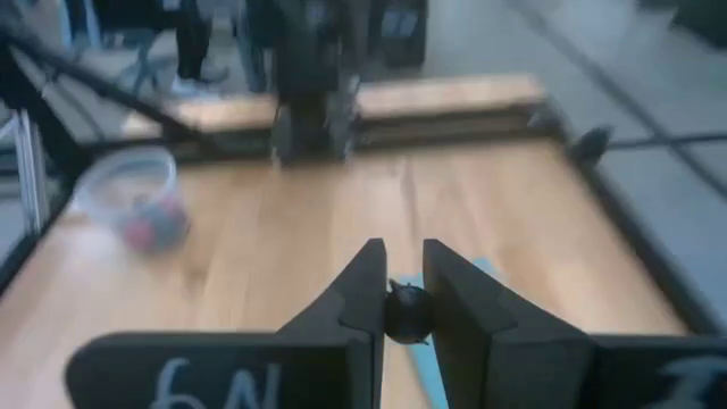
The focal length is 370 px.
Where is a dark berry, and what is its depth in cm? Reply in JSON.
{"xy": [406, 312], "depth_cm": 8.8}
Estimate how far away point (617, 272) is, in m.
0.390
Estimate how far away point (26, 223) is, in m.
0.479
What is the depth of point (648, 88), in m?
2.106
